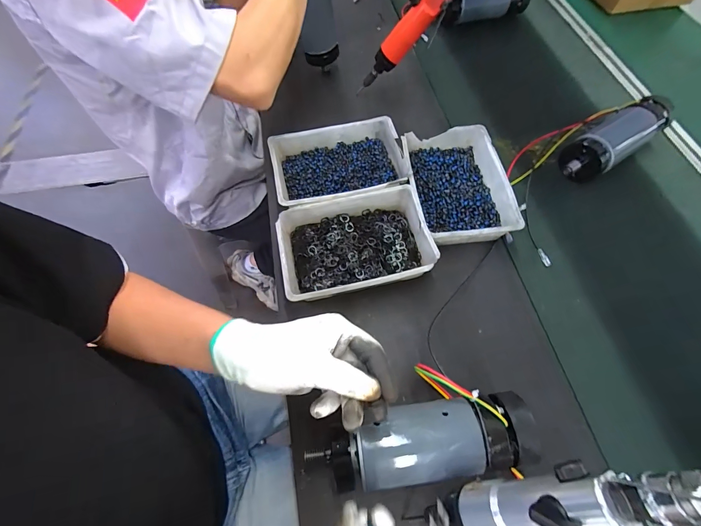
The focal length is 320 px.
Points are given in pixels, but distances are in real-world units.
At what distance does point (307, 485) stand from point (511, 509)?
209mm

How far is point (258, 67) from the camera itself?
0.405m

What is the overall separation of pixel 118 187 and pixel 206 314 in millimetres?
1558

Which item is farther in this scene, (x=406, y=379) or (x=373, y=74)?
(x=373, y=74)

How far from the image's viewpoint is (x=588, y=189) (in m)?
0.543

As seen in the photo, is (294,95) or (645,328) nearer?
(645,328)

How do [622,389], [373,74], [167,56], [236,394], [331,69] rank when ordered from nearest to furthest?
[167,56] < [622,389] < [236,394] < [373,74] < [331,69]

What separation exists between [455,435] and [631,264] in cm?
36.3

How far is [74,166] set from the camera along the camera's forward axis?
153.1cm

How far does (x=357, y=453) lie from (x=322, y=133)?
18.15 inches

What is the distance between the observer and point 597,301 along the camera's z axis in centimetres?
46.4

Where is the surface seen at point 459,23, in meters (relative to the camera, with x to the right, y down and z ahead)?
(0.259, -0.569, 0.768)

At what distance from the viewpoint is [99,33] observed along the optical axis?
37.2 cm

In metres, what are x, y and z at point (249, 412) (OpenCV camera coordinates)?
(-0.162, 0.240, 0.522)

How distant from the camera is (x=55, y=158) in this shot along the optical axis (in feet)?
5.103

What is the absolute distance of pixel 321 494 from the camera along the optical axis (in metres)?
0.344

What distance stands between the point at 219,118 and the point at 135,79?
167 millimetres

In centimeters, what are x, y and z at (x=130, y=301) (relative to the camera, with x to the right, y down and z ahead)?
(-23.2, 4.1, 34.2)

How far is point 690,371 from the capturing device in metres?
0.403

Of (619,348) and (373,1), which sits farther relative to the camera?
(373,1)

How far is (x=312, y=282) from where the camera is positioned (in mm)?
455

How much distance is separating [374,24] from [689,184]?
2.320ft

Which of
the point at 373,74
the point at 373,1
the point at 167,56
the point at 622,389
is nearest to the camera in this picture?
the point at 167,56
